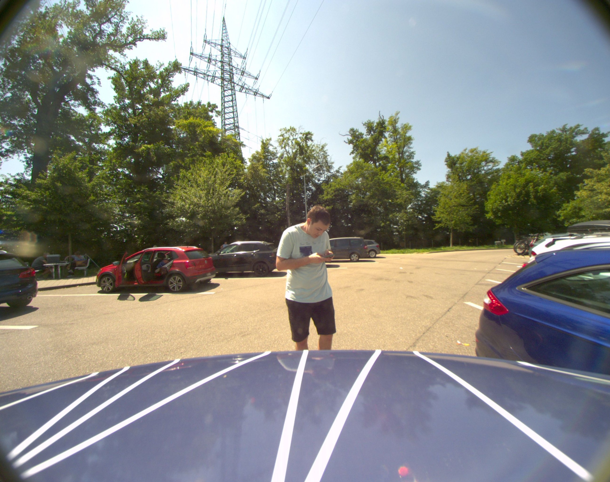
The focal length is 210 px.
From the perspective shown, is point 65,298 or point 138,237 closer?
point 65,298

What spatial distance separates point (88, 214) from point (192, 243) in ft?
31.4

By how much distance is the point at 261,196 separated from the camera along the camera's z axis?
24741 mm

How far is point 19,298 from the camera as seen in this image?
5.22 meters

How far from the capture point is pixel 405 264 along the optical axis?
13.3 metres

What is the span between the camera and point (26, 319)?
16.9 ft

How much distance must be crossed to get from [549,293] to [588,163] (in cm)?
7189

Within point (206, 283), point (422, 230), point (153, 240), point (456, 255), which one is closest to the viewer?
point (206, 283)

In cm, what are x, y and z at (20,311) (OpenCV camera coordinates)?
(-745, 176, 558)

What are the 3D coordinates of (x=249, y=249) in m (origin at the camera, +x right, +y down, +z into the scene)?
(-2.87, 0.29, 10.91)

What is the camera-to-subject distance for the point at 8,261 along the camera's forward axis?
207 inches

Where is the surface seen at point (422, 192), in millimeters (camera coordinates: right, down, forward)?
(20914, -9130, 38447)

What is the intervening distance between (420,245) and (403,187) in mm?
10753

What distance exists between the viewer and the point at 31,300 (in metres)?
5.43

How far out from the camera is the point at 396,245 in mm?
34735

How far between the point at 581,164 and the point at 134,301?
7359 cm

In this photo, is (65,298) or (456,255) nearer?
(65,298)

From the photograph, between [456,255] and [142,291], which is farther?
[456,255]

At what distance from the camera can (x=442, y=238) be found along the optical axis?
34605mm

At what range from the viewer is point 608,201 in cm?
1334

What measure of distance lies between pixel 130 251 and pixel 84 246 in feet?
10.5

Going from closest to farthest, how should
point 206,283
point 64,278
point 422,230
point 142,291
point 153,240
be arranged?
1. point 206,283
2. point 142,291
3. point 64,278
4. point 153,240
5. point 422,230

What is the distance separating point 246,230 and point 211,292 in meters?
16.2
